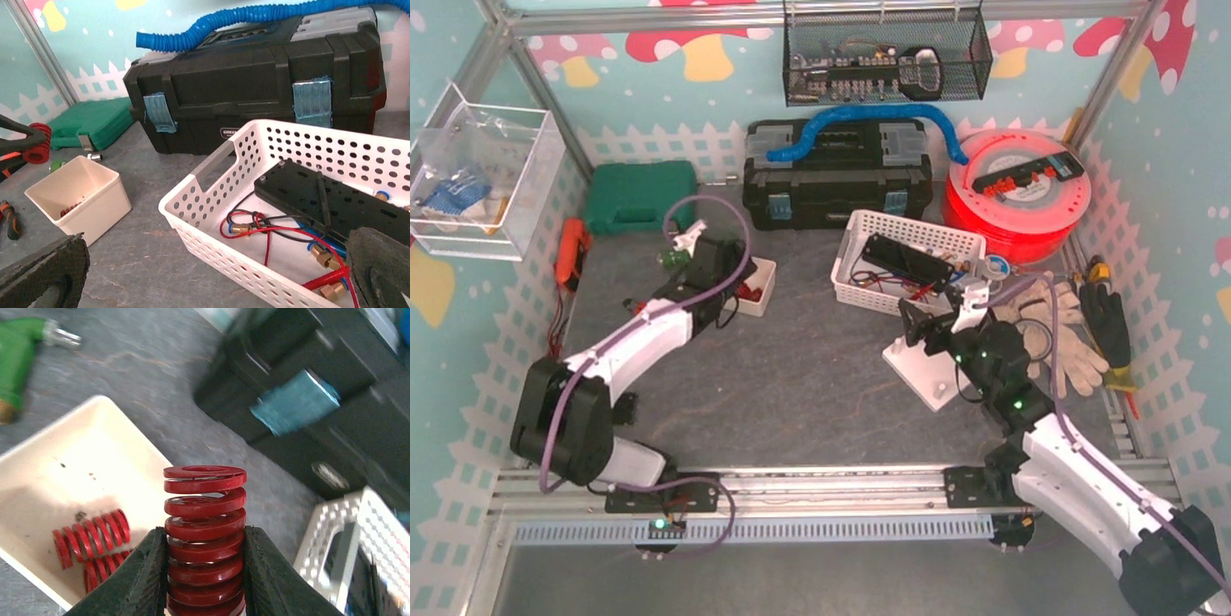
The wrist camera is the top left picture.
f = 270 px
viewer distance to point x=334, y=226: 290 mm.
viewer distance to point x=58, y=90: 837 mm.
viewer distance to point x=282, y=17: 467 mm.
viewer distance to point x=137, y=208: 449 mm.
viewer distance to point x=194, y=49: 446 mm.
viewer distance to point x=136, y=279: 339 mm.
